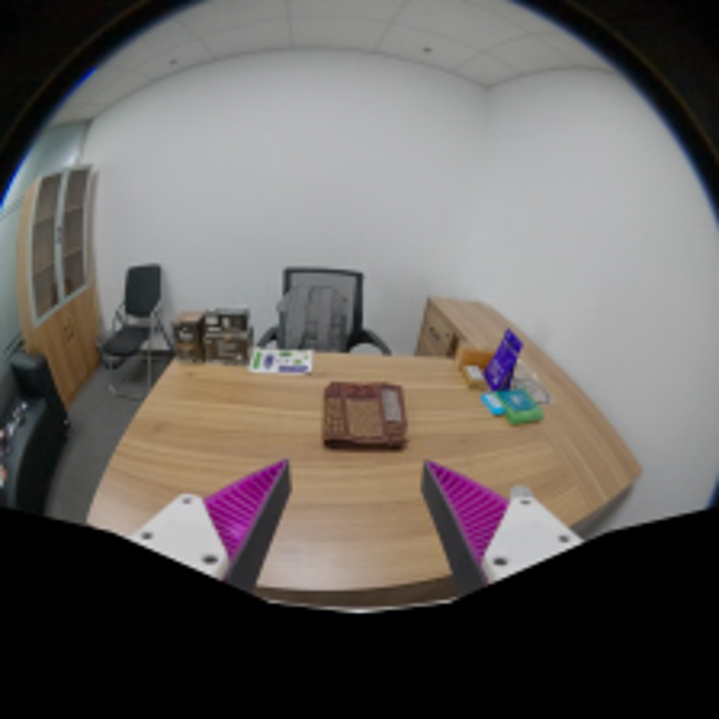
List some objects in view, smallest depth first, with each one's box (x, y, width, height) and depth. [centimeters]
brown folded cloth bag: [324, 382, 84, 67]; 64.8 cm
dark cardboard box: [205, 308, 45, 26]; 72.4 cm
green packet: [494, 388, 48, 36]; 74.5 cm
blue packet: [481, 392, 23, 22]; 76.1 cm
dark cardboard box: [205, 327, 49, 39]; 77.2 cm
blue packet: [485, 327, 38, 65]; 82.9 cm
white printed paper: [250, 347, 61, 25]; 84.3 cm
orange cardboard box: [456, 343, 38, 29]; 92.9 cm
gray backpack: [276, 286, 71, 67]; 127.8 cm
black office chair: [257, 266, 135, 90]; 135.6 cm
wooden cabinet: [414, 299, 51, 57]; 151.3 cm
black office chair: [100, 263, 73, 135]; 176.6 cm

